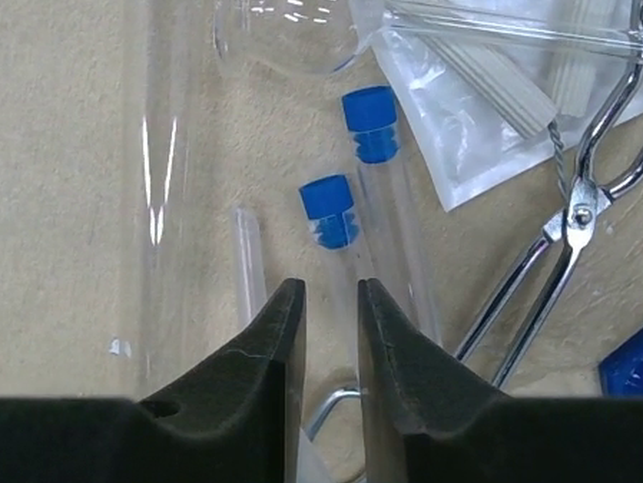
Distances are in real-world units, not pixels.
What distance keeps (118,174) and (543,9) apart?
0.375 feet

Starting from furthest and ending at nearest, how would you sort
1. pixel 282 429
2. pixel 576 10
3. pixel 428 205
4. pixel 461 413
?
pixel 428 205
pixel 576 10
pixel 282 429
pixel 461 413

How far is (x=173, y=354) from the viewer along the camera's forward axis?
7.24 inches

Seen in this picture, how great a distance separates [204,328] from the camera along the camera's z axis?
0.181m

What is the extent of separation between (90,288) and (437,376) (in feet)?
0.394

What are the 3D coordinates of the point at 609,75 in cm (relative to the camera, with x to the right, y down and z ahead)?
(7.0, -4.1, 14.9)

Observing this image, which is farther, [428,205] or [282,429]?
[428,205]

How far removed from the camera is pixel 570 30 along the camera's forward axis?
0.146m

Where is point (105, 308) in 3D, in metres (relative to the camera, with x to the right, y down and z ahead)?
(-0.061, 0.019, 0.178)

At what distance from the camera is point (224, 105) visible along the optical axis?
0.158 meters

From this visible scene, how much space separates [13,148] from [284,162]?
7.0 centimetres

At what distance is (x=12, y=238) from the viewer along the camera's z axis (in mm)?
170

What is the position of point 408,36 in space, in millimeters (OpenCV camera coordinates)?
(21, -50, 150)

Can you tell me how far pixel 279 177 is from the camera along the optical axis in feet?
0.541

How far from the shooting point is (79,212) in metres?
0.168

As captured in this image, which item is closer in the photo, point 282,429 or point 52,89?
point 282,429

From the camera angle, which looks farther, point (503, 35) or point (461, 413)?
point (503, 35)

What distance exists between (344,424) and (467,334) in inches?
1.89

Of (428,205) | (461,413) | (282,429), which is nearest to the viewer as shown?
(461,413)

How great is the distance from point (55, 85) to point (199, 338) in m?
0.079

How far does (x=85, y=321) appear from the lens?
0.179 meters

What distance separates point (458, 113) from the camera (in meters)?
0.156

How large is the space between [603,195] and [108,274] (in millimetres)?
136
